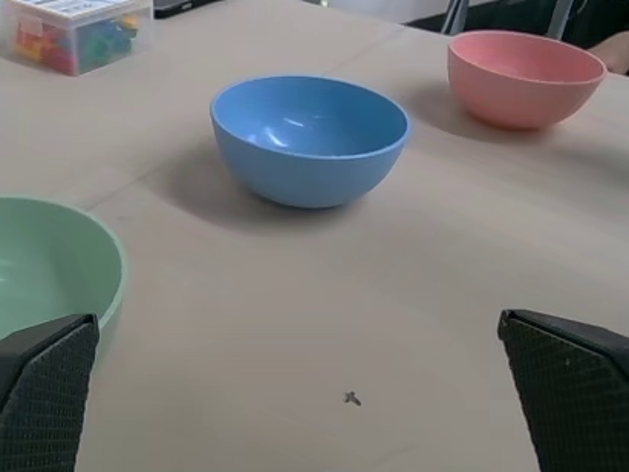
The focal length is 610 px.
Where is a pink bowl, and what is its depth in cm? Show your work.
Location: (518, 81)
Edges: (448, 71), (592, 93)
Size in pixels = sqrt((592 - 448)^2 + (93 - 71)^2) = 146 px
Physical size: about 11.5 cm
Distance = focal length * physical size / size in pixels = 610 * 11.5 / 146 = 48.0 cm
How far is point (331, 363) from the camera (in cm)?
29.6
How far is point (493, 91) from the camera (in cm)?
49.4
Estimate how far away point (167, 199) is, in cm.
40.6
